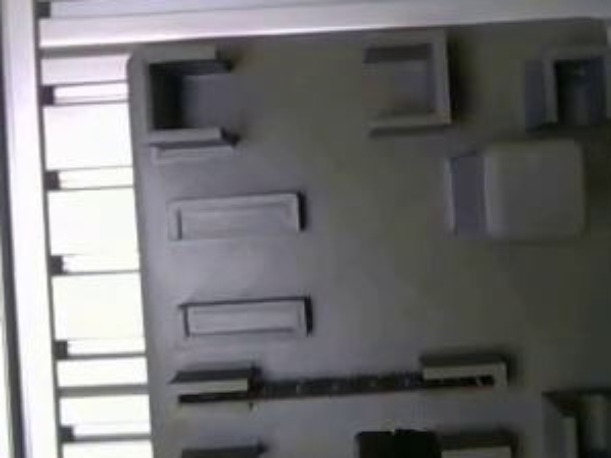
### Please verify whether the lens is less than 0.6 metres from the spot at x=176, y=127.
yes

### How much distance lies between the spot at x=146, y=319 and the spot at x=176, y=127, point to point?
0.088 metres

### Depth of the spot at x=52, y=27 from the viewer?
0.375 metres

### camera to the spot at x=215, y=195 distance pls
0.365 metres

